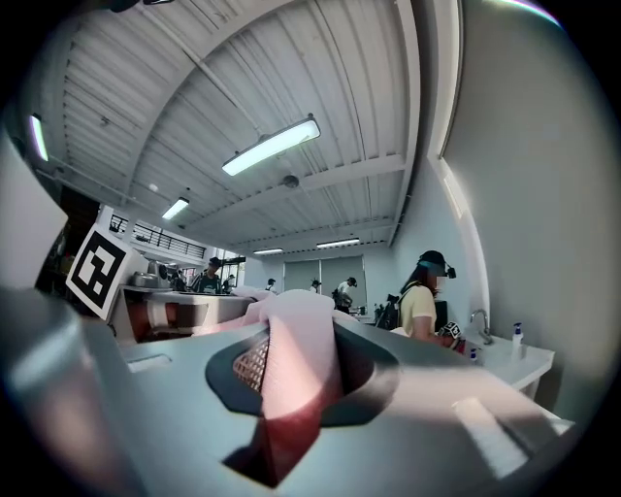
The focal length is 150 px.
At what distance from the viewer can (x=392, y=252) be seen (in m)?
4.107

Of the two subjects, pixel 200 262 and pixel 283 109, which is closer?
pixel 283 109

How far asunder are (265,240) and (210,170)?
2.906 m

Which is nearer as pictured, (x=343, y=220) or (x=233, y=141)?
(x=233, y=141)

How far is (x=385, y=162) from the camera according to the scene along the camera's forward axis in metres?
1.662

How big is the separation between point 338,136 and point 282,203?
5.422 feet

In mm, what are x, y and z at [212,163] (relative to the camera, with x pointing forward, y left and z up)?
(1694, 1399, 1142)

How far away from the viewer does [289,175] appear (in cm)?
170.0

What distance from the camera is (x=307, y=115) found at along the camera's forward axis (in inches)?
48.21

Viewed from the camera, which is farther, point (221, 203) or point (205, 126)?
point (221, 203)

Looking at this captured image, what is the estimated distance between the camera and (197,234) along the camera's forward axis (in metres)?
3.672

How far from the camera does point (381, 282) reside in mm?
4105

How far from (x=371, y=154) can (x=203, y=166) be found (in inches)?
93.58

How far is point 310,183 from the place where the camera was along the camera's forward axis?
206.8 cm

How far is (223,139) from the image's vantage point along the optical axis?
1.385m

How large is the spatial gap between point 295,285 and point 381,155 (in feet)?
14.659

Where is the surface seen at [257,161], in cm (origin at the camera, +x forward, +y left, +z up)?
(141.8, 57.4, 89.5)
